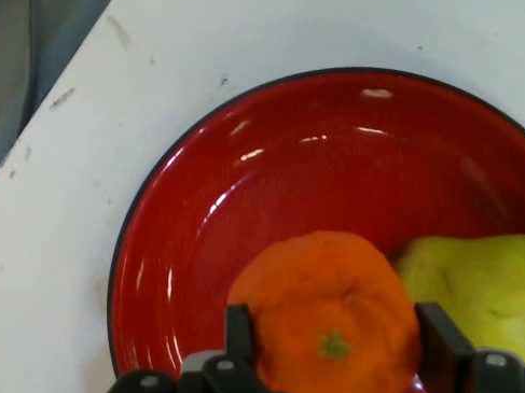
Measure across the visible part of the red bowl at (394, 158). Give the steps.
True size ~ 22.4 cm
Opposite edges: (112, 267), (519, 125)
Size in the image = sqrt((519 - 112)**2 + (267 - 125)**2) = 431 px
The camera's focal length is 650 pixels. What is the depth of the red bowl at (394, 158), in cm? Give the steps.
Depth = focal length * true size / size in the image = 650 * 22.4 / 431 = 33.8 cm
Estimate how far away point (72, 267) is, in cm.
38.7
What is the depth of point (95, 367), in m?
0.37
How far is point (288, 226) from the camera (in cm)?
36.8
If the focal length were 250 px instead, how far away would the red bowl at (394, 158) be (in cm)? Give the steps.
Depth = focal length * true size / size in the image = 250 * 22.4 / 431 = 13.0 cm
